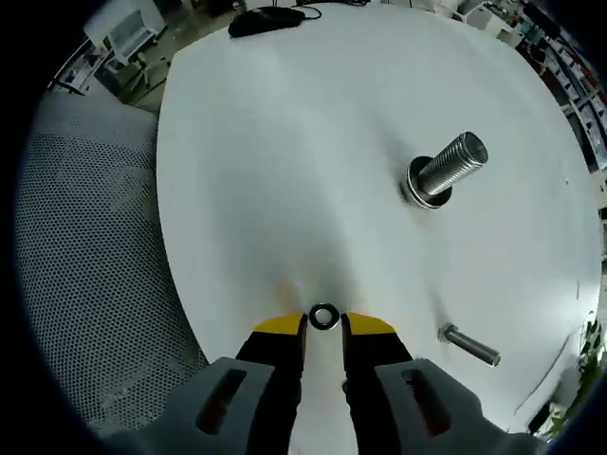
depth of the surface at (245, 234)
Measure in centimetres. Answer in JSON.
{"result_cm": 13.1}
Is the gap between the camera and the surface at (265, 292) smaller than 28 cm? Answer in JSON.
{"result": true}
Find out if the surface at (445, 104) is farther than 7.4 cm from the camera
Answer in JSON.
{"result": true}
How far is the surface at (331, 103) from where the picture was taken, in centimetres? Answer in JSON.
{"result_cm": 14.3}
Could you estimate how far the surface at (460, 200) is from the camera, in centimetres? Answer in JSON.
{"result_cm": 12.7}
